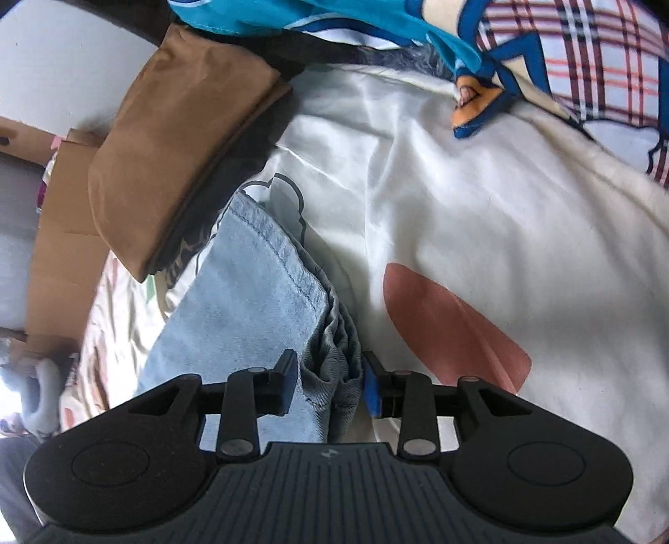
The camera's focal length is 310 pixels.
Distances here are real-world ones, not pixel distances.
dist the spot at pixel 82,176 to the spot at pixel 329,256?
=> 22.3 inches
dist the spot at pixel 466,39 to the spot at pixel 290,104?
=> 8.1 inches
dist the spot at pixel 575,359 to the spot at pixel 256,213?
=> 9.3 inches
